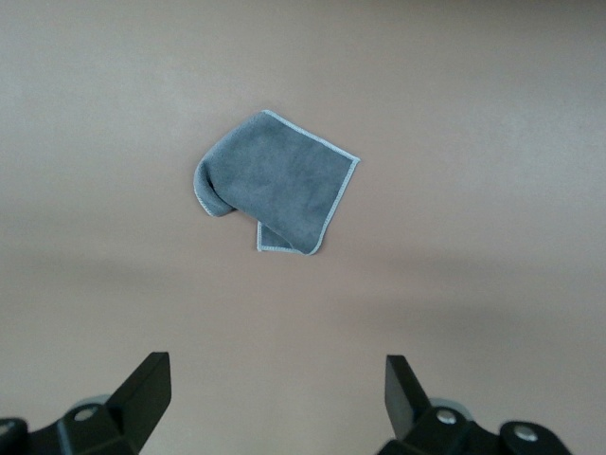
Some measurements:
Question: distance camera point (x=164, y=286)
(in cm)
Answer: 55.5 cm.

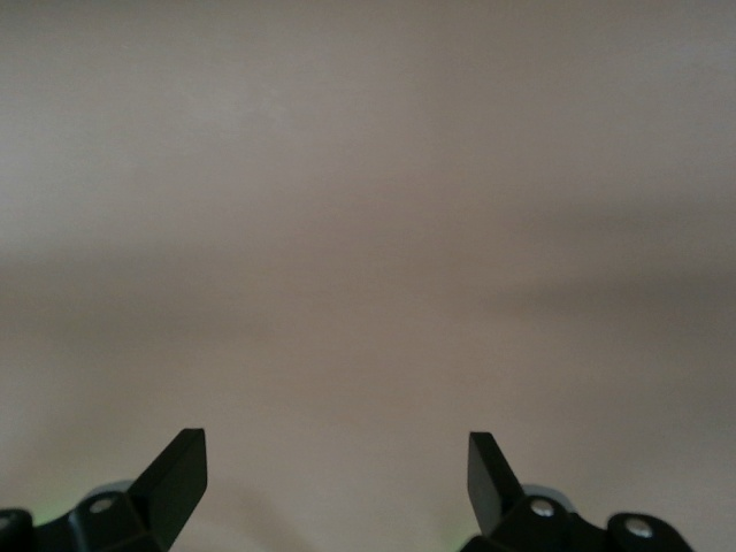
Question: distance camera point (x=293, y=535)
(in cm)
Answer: 71.8 cm.

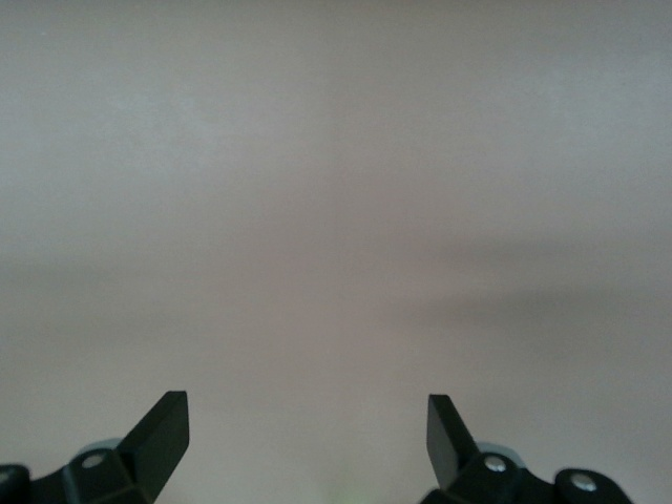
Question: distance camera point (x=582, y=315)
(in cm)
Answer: 58.3 cm.

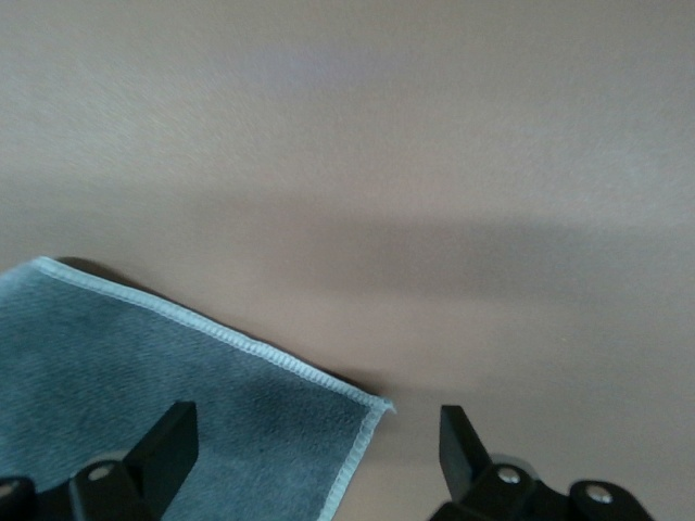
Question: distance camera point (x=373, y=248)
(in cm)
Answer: 16.9 cm.

